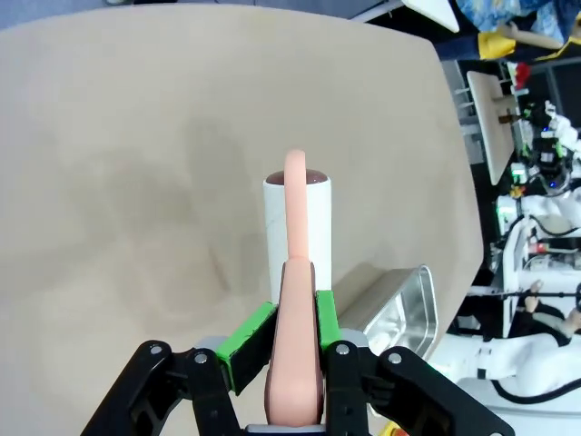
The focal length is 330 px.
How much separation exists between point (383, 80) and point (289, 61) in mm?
209

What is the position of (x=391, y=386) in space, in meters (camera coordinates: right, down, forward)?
(0.033, 0.053, 0.095)

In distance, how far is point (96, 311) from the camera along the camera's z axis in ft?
0.63

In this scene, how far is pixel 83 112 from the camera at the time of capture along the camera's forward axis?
19.3cm

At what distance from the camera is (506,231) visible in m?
1.53

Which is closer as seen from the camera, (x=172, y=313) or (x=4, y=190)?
(x=4, y=190)

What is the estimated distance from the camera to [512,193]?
5.460 ft

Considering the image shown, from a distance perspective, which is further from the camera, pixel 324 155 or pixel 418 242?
pixel 418 242

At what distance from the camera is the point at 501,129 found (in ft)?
5.70

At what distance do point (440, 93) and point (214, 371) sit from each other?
762mm

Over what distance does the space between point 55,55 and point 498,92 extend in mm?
2520

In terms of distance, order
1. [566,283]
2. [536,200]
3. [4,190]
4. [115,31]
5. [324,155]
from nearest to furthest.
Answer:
[4,190] < [115,31] < [324,155] < [536,200] < [566,283]

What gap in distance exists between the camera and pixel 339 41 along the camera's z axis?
0.41 meters

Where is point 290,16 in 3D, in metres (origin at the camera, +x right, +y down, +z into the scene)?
(0.001, -0.245, 0.342)

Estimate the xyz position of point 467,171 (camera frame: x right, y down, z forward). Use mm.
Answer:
(443, -128, 734)

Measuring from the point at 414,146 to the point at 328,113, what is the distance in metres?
0.23

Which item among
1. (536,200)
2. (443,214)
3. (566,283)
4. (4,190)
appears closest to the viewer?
(4,190)

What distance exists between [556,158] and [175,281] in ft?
2.77

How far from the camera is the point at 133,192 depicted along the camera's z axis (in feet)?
0.72

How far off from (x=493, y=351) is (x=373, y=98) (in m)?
0.68

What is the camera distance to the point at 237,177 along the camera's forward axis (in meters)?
0.28

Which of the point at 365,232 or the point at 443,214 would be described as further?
the point at 443,214

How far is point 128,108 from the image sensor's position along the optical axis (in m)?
0.22
